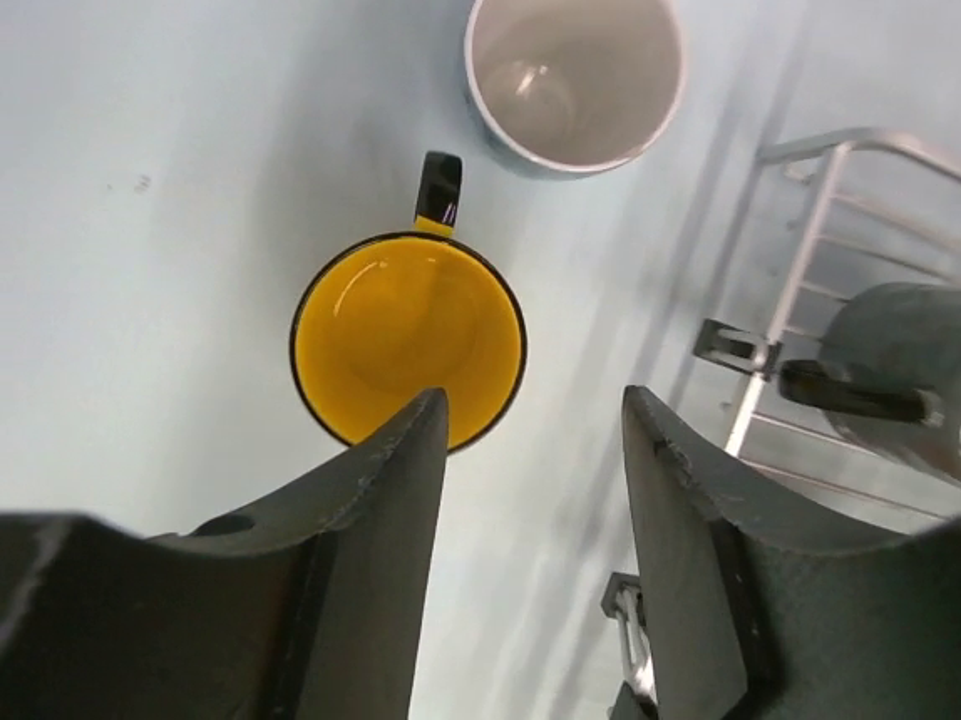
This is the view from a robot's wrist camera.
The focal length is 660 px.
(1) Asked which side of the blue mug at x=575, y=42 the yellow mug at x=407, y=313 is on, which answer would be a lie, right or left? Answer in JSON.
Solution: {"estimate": "right"}
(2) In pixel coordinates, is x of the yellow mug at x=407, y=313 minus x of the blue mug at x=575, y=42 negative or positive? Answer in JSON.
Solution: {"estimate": "negative"}
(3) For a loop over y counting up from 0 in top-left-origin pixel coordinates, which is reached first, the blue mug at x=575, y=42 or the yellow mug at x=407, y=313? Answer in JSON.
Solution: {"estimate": "the blue mug"}
